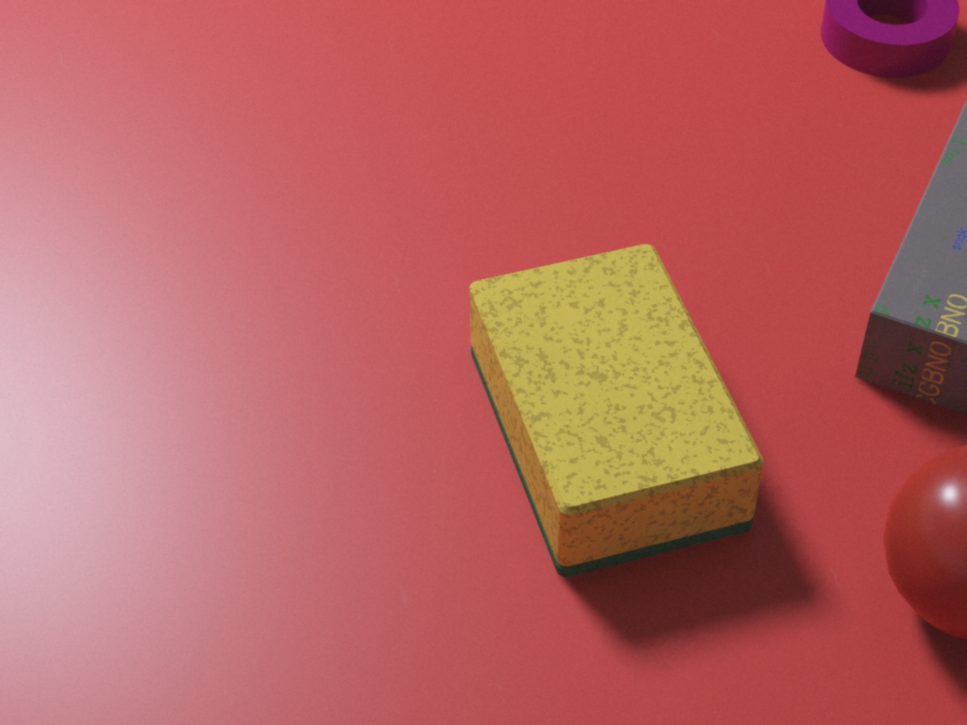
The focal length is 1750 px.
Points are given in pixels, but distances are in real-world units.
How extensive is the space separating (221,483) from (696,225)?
22.9 cm

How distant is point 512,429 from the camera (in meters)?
0.64

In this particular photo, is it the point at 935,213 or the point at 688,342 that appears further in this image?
the point at 935,213

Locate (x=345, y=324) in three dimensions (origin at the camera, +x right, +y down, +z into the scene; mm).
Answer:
(-55, -15, 697)

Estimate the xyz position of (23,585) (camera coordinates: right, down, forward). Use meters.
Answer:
(-0.162, 0.079, 0.616)

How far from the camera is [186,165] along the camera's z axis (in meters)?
0.76

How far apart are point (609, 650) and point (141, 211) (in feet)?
0.94

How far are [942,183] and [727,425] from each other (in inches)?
6.21

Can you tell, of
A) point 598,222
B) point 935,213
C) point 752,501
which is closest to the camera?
point 752,501

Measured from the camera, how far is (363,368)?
68.1cm

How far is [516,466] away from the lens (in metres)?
0.65

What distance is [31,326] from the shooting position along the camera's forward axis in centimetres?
69.7

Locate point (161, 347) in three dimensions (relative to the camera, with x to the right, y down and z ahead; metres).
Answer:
(-0.127, -0.006, 0.689)

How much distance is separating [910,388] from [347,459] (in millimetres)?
216

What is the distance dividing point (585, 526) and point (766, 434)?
10.0cm

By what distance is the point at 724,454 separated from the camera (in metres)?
0.60

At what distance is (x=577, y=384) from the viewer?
623 millimetres

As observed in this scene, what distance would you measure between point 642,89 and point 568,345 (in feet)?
0.65

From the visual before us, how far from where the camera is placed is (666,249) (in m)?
0.72

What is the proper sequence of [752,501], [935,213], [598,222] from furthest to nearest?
[598,222]
[935,213]
[752,501]

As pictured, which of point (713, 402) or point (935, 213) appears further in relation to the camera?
point (935, 213)

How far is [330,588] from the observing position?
61.4cm

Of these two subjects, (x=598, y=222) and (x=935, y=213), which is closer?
(x=935, y=213)
